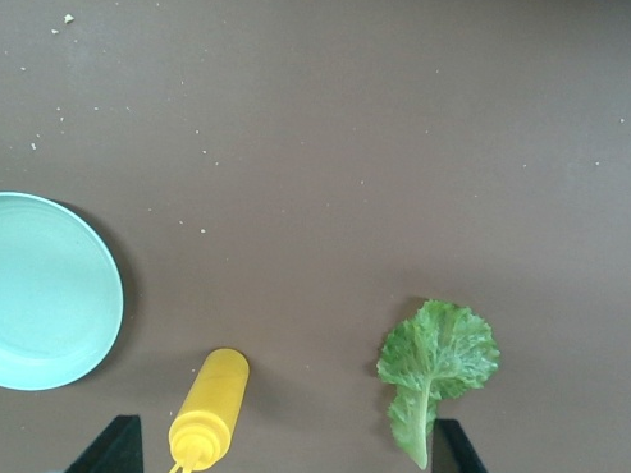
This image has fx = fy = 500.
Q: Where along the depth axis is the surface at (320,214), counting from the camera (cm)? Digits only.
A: 49.2
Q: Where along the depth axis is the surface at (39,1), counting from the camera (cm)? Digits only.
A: 45.8
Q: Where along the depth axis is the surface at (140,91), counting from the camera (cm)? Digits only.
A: 47.2
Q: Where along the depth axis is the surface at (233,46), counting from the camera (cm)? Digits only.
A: 46.6
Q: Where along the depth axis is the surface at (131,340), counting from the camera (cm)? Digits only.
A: 51.3
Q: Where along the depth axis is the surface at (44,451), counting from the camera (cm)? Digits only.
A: 53.3
